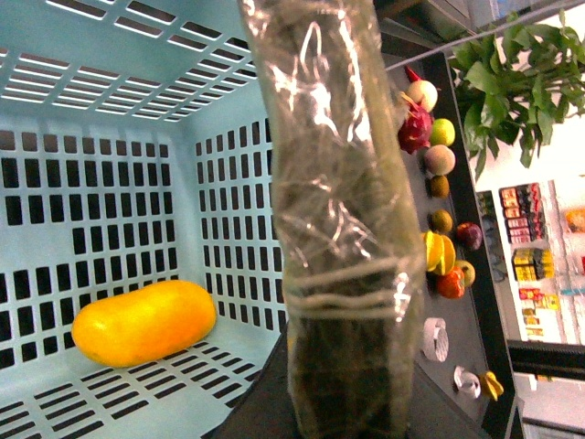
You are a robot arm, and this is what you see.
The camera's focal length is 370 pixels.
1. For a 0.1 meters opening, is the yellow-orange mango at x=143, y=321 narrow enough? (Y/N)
Y
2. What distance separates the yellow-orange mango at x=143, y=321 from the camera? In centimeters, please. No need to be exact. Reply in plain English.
Along the camera's viewing axis, the yellow-orange mango at x=143, y=321 is 28 centimeters out.
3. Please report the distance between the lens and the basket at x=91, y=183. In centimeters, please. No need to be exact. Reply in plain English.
The basket at x=91, y=183 has a depth from the camera of 30 centimeters.
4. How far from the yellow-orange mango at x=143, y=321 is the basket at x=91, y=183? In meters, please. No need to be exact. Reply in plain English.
The distance separating the basket at x=91, y=183 and the yellow-orange mango at x=143, y=321 is roughly 0.12 meters.
